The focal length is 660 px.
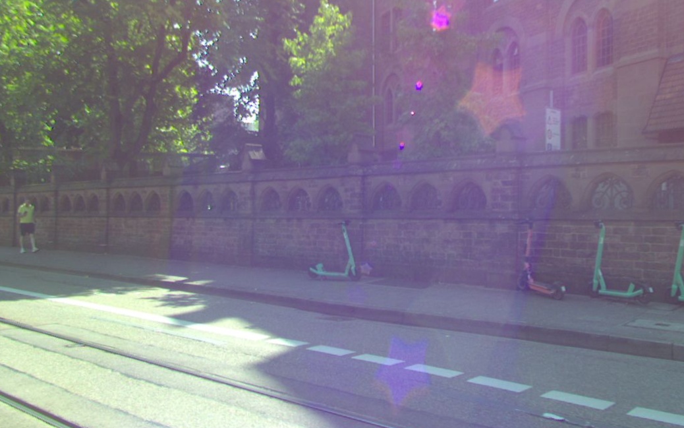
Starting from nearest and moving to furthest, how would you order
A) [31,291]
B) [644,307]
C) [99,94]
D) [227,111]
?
[644,307], [31,291], [99,94], [227,111]

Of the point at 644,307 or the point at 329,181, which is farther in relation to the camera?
the point at 329,181

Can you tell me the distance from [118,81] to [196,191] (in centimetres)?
692

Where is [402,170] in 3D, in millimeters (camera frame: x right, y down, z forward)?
(1194, -828, 12693)

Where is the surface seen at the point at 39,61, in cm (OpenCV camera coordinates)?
(-976, -483, 2179)

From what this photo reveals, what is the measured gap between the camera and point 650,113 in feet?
63.3

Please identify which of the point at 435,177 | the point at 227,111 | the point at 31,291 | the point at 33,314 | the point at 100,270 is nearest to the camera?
the point at 33,314

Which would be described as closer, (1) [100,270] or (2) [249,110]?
(1) [100,270]

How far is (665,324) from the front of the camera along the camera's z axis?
7975mm

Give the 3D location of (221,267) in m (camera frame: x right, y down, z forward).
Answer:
(-2.93, 1.27, 16.31)

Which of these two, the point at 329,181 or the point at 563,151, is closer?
the point at 563,151

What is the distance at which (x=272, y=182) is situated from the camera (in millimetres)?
15254

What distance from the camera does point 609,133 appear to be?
21989 millimetres

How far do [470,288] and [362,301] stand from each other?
6.79 ft

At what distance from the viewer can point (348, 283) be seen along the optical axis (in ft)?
41.4

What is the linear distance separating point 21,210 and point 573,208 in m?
18.7

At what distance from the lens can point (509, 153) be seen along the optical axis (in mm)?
11075

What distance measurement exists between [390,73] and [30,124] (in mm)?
18367

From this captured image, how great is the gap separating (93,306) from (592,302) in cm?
777

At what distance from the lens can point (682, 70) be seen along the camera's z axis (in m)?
18.5

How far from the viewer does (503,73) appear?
29825 millimetres

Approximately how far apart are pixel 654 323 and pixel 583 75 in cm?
1660

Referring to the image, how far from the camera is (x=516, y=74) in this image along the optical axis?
87.2ft
